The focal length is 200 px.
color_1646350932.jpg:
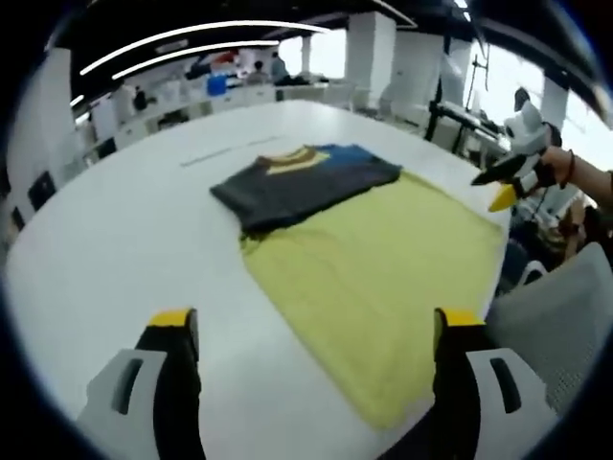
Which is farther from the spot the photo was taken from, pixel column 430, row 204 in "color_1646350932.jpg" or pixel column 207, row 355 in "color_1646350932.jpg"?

pixel column 430, row 204 in "color_1646350932.jpg"

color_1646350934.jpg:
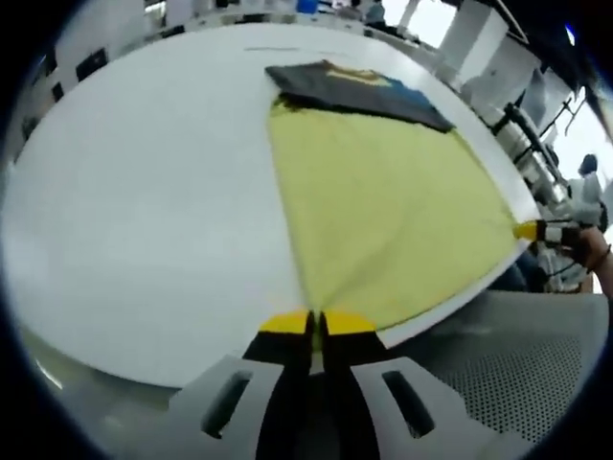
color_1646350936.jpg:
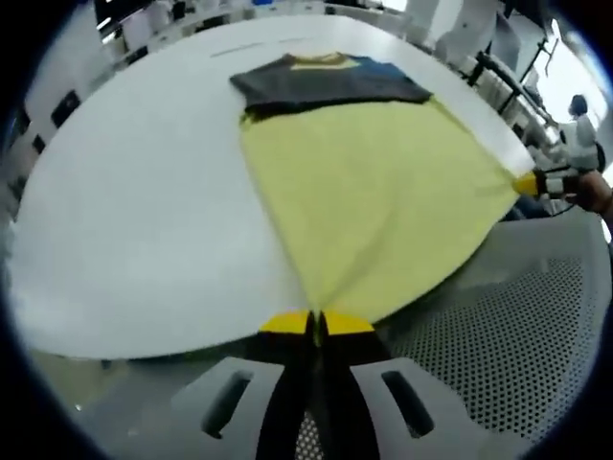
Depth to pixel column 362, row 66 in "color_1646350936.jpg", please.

approximately 30.0 cm

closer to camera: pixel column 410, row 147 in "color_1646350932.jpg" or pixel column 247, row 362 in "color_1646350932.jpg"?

pixel column 247, row 362 in "color_1646350932.jpg"

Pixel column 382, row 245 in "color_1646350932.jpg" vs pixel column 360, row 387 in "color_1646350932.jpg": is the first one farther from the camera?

yes

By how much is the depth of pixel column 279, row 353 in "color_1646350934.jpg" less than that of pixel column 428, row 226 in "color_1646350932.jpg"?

19.1 cm

